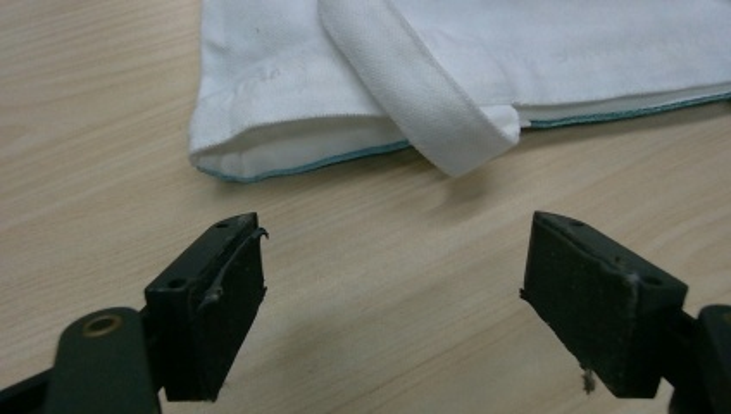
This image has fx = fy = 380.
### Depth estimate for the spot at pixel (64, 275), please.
13.5 centimeters.

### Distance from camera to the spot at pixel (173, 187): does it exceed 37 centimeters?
No.

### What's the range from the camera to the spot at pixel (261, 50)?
17.3 centimeters.

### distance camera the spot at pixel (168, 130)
16.5 centimeters.

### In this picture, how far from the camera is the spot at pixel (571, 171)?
15.2 centimeters.

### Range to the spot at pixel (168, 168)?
15.6 centimeters.

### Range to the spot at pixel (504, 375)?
11.9 centimeters.

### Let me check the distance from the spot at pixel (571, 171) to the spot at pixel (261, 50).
14.6 centimeters.

